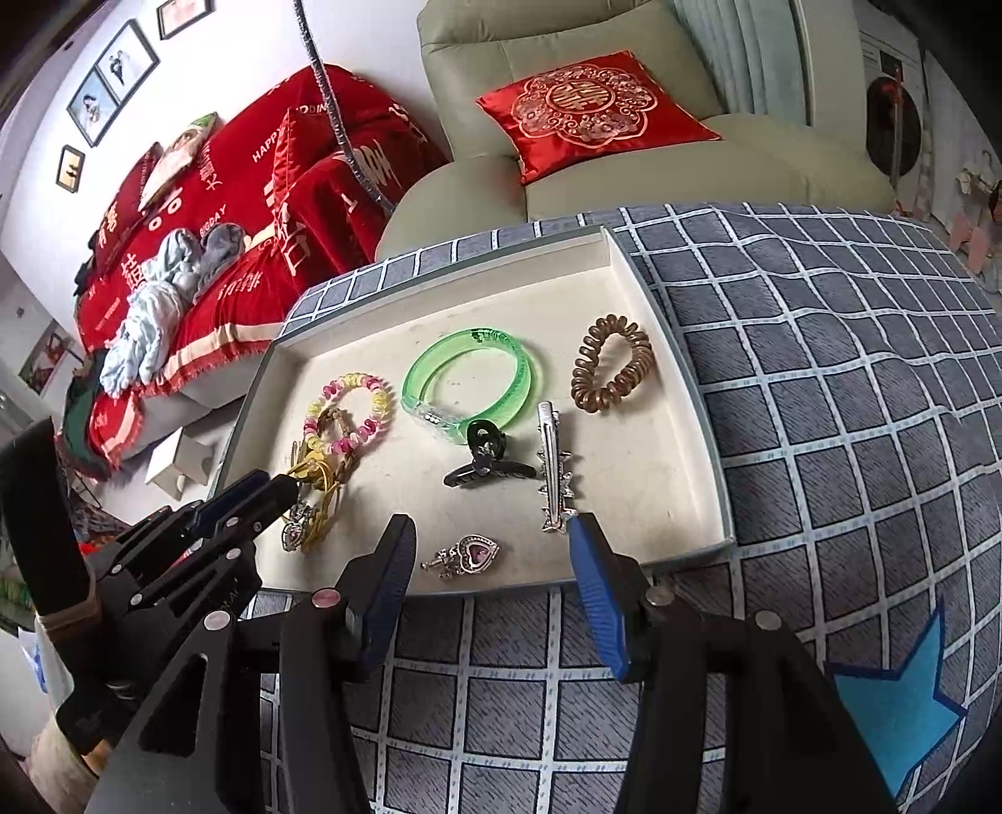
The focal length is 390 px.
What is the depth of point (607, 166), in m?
0.526
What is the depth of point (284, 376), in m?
0.301
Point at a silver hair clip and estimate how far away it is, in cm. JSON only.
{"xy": [558, 493], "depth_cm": 16.6}
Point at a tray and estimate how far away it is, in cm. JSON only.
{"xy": [645, 464], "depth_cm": 16.5}
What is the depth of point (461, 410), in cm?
21.6
